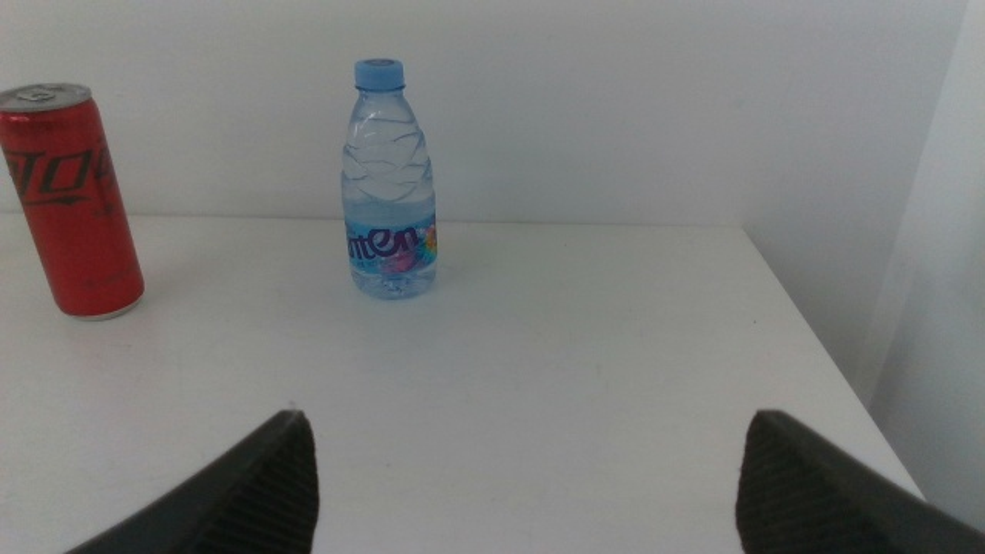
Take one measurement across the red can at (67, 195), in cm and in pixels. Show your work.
Physical span ≈ 15.7 cm
Endpoints: (38, 85), (99, 317)
Span in pixels = √((99 − 38)² + (317 − 85)²) = 240 px
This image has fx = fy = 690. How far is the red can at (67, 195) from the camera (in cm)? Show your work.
Distance = focal length × physical span ÷ span in pixels = 690 × 15.7 ÷ 240 = 45.1 cm
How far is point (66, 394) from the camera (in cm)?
41.5
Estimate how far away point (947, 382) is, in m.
0.584
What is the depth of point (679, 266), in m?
0.580
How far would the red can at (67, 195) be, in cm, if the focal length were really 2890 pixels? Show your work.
Distance = focal length × physical span ÷ span in pixels = 2890 × 15.7 ÷ 240 = 189.1 cm
